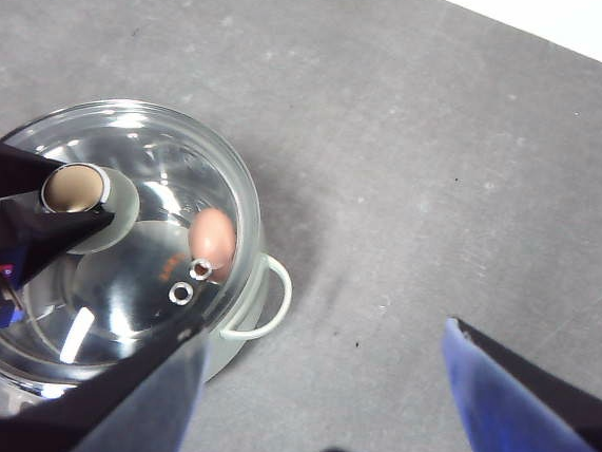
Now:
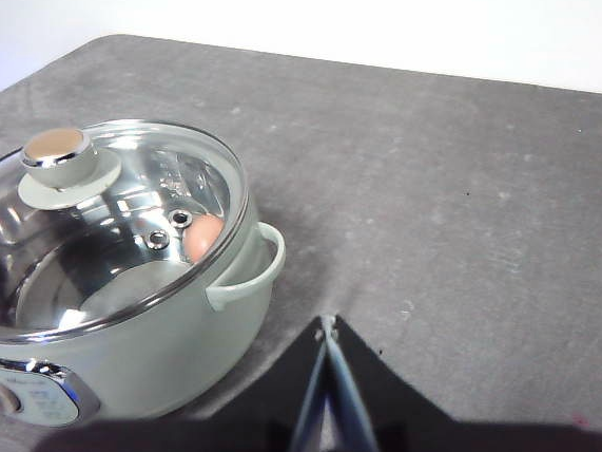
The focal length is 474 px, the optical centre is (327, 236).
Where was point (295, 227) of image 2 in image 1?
[288, 199]
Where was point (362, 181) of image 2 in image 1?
[357, 148]
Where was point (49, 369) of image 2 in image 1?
hidden
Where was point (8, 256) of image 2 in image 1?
hidden
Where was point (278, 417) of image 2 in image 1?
on the gripper
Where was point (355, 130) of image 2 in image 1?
[356, 75]
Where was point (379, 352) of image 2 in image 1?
[355, 344]
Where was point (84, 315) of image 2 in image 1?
hidden
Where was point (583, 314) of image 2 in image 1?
[528, 325]
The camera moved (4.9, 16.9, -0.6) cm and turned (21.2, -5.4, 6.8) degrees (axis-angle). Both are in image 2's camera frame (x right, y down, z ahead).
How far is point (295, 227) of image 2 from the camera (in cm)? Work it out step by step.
In image 1: (288, 199)
Lens distortion: small
Corrected for the turn = (288, 199) rotated by (-21.2, 5.4, -6.8) degrees = (339, 381)
Parallax in y = 381 − 227 = 154 px
Pixels from centre = 381 − 236 = 145 px
Depth = (focal length × move down − pixels from centre × move ahead) / parallax = (474 × 16.9 − 145 × (-0.6)) / 154 = (8010.6 − (-87)) / 154 = 8097.6 / 154 = 52.6 cm
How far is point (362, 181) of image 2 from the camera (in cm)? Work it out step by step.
In image 1: (357, 148)
Lens distortion: small
Corrected for the turn = (357, 148) rotated by (-21.2, 5.4, -6.8) degrees = (402, 319)
Parallax in y = 319 − 181 = 138 px
Pixels from centre = 319 − 236 = 83 px
Depth = (focal length × move down − pixels from centre × move ahead) / parallax = (474 × 16.9 − 83 × (-0.6)) / 138 = (8010.6 − (-49.8)) / 138 = 8060.4 / 138 = 58.4 cm
